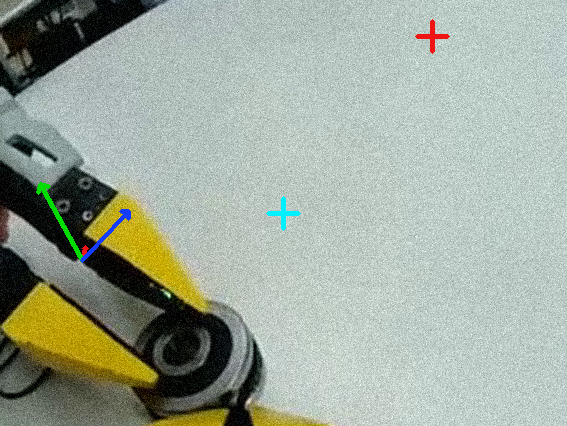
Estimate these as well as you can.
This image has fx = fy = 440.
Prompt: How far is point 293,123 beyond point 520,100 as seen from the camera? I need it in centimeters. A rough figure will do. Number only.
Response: 4

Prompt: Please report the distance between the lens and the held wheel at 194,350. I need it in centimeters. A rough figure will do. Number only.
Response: 13

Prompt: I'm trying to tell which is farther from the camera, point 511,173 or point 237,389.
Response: point 511,173

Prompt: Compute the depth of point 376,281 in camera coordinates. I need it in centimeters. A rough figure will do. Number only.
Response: 15

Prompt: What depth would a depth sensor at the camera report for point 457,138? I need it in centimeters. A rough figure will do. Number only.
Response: 20

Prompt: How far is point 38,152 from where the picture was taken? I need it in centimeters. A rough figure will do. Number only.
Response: 14

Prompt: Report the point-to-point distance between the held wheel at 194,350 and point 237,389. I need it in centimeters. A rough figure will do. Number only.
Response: 2

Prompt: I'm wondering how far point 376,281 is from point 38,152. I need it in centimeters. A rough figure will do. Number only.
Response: 13

